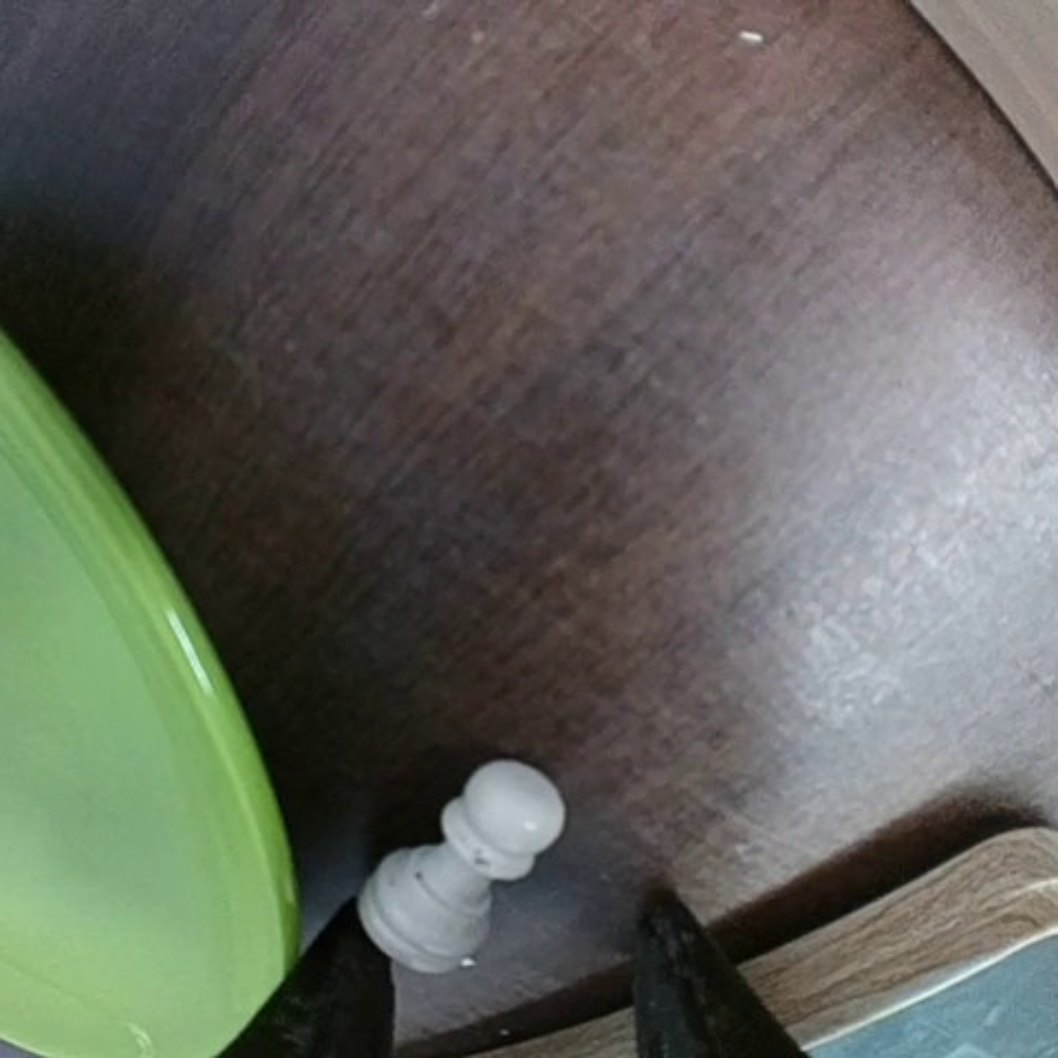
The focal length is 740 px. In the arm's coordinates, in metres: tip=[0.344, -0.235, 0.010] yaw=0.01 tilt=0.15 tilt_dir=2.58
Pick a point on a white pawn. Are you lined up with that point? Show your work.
White pawn: at (426, 904)
Going straight down, the gripper lands at: (516, 924)
Error right in the picture: about -0.009 m
Error up in the picture: about 0.015 m
Picture right, in the arm's axes = (cos(yaw), sin(yaw)) = (cos(0.01), sin(0.01)) = (1.000, 0.010)
Picture up, in the arm's axes = (-sin(yaw), cos(yaw)) = (-0.010, 1.000)
Move = error right * picture right + error up * picture up = -0.009 * (1.000, 0.010) + 0.015 * (-0.010, 1.000) = (-0.009, 0.015) m
Target = tip + move = (0.344, -0.235) + (-0.009, 0.015) = (0.335, -0.220) m
Length of the move = sqrt((-0.009)^2 + 0.015^2) = 0.017 m
Lined up (within 0.02 m)? 0.017 < 0.02, so yes
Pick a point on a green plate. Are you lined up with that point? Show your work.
Green plate: at (29, 805)
Going straight down, the gripper lands at: (516, 924)
Error right in the picture: about -0.072 m
Error up in the picture: about 0.015 m
Picture right, in the arm's axes = (cos(yaw), sin(yaw)) = (cos(0.01), sin(0.01)) = (1.000, 0.010)
Picture up, in the arm's axes = (-sin(yaw), cos(yaw)) = (-0.010, 1.000)
Move = error right * picture right + error up * picture up = -0.072 * (1.000, 0.010) + 0.015 * (-0.010, 1.000) = (-0.072, 0.014) m
Target = tip + move = (0.344, -0.235) + (-0.072, 0.014) = (0.272, -0.221) m
Length of the move = sqrt((-0.072)^2 + 0.014^2) = 0.073 m
Lined up (within 0.02 m)? 0.073 >= 0.02, so no
